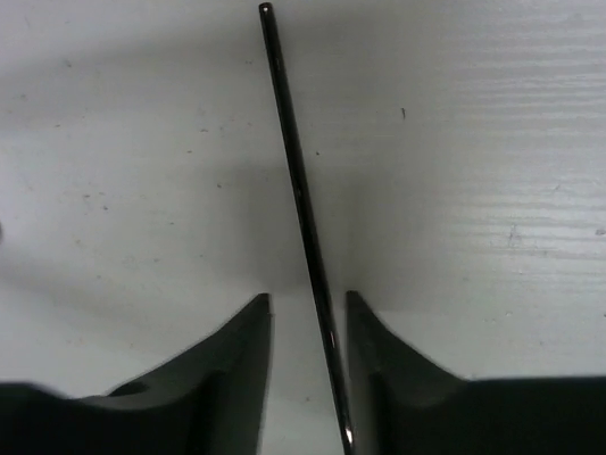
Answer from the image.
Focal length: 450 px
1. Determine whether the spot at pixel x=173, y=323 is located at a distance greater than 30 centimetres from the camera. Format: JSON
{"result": false}
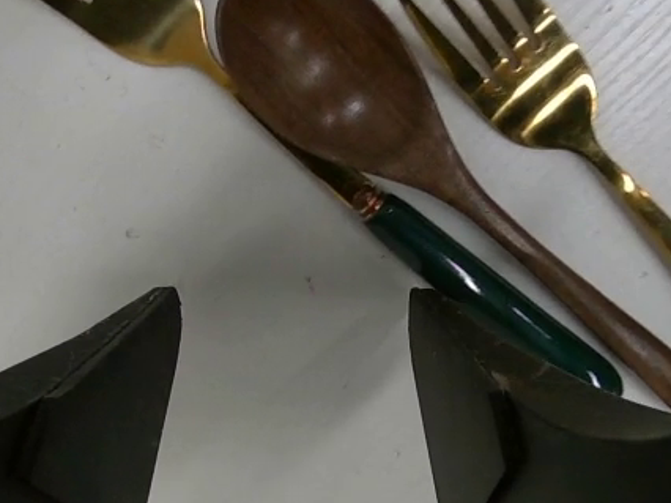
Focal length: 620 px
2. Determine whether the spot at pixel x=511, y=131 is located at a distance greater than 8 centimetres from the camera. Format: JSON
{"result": true}
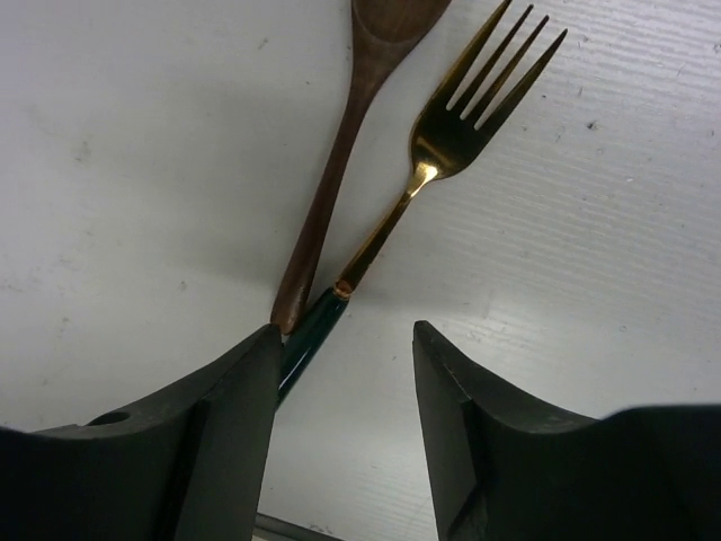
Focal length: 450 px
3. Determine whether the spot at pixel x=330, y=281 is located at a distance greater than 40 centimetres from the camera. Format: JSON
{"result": false}
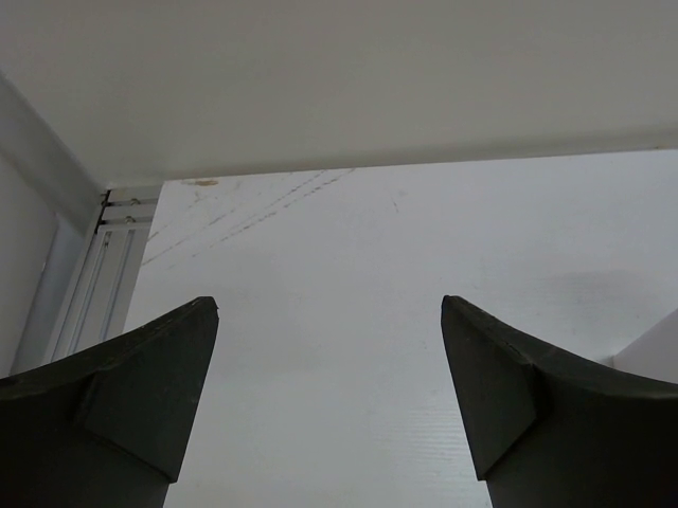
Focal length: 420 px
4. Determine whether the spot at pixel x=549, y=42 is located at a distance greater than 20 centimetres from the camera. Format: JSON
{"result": true}
